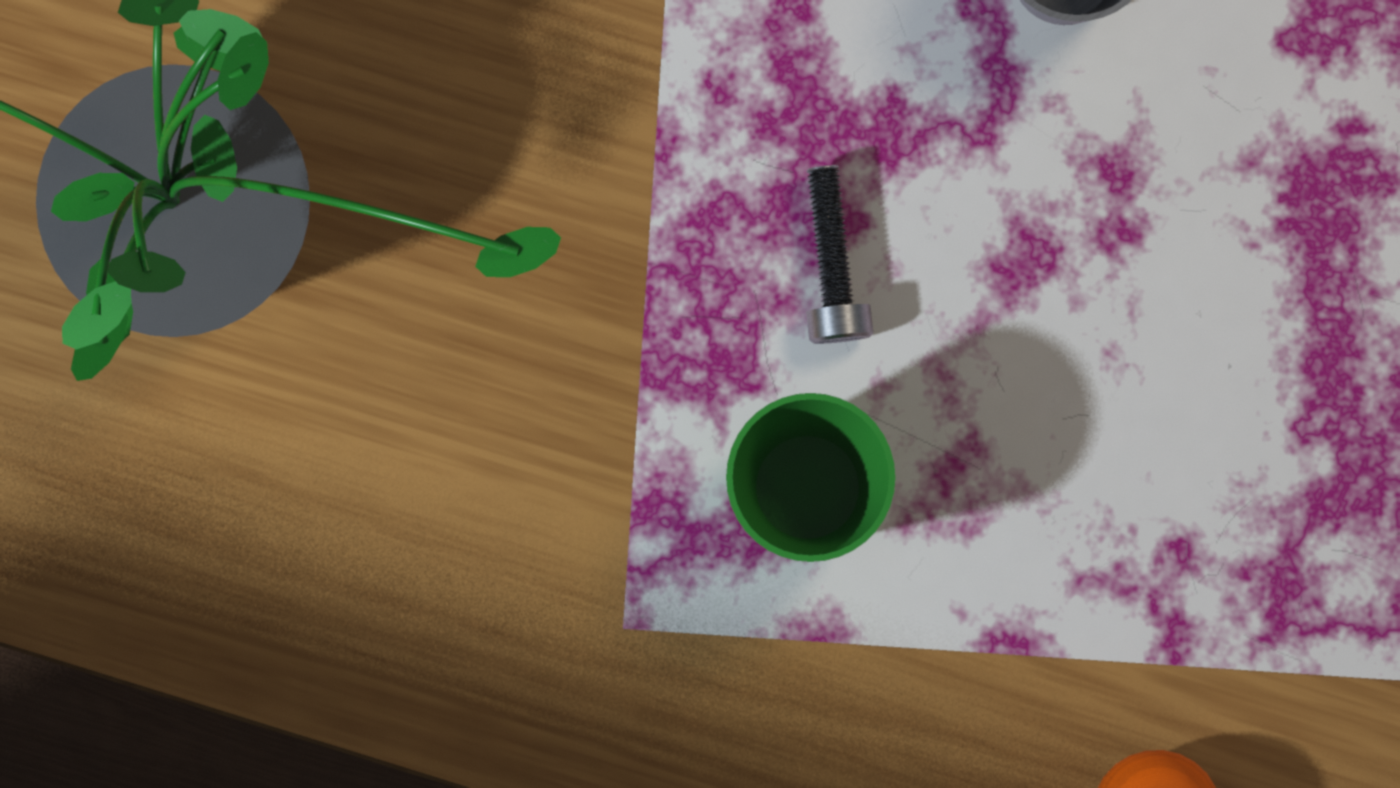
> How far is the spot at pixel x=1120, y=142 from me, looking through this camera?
roughly 2.87 m
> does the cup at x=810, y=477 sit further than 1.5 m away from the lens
yes
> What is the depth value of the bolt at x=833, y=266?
roughly 2.84 m
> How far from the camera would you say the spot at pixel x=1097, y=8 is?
roughly 2.85 m
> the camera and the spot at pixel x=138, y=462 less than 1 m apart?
no
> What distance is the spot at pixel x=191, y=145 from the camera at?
roughly 2.65 m
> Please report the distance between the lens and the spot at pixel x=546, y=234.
roughly 2.47 m
